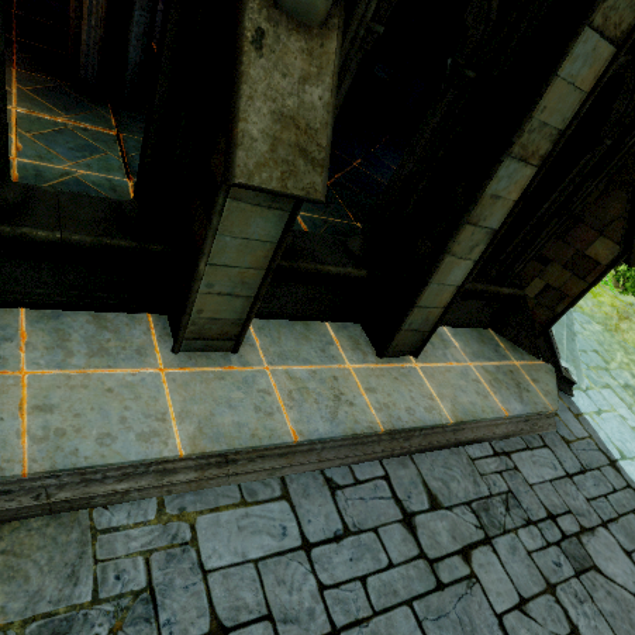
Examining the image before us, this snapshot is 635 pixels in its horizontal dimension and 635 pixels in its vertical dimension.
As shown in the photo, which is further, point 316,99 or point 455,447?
point 455,447

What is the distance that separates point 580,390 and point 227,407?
6.91 metres

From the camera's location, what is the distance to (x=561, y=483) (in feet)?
19.7

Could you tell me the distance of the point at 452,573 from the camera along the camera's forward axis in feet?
13.9

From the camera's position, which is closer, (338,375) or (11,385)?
(11,385)

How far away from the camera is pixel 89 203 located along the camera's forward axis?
166 inches

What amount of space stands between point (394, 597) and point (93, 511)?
8.83 feet

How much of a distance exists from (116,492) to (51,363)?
1257mm

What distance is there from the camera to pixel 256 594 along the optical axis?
3.36 m

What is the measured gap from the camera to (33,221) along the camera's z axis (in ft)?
12.2

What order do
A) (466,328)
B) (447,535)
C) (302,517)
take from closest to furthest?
(302,517)
(447,535)
(466,328)

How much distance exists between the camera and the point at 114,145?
578 centimetres

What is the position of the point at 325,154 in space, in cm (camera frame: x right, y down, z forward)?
(6, -120, 353)

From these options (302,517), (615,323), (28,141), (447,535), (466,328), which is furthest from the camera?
(615,323)

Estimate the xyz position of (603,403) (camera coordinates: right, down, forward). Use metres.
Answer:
(5.21, 1.60, 8.20)

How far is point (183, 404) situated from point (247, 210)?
1819mm

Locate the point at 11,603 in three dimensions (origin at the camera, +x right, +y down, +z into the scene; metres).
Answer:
(-2.00, 1.87, 2.71)

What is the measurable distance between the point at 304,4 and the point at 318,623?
453 centimetres

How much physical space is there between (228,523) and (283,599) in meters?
0.76

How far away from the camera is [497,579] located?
14.5 feet

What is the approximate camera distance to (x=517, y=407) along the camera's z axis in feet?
20.9

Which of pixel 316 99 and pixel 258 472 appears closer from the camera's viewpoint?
pixel 316 99

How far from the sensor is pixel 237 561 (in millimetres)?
3499
